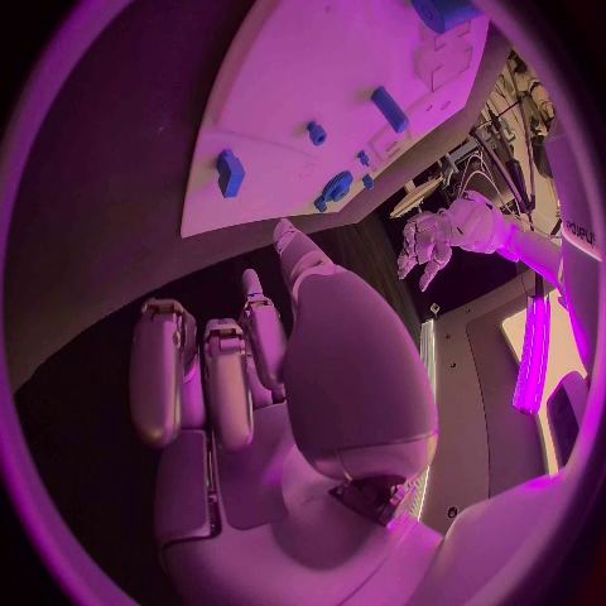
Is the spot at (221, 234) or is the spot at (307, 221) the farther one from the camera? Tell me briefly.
The spot at (307, 221), I'd say.

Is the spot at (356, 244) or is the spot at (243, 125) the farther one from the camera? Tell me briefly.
The spot at (356, 244), I'd say.

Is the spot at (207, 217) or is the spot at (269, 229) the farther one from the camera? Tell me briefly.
The spot at (269, 229), I'd say.

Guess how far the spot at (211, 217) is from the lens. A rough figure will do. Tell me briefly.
Roughly 162 millimetres from the viewpoint.

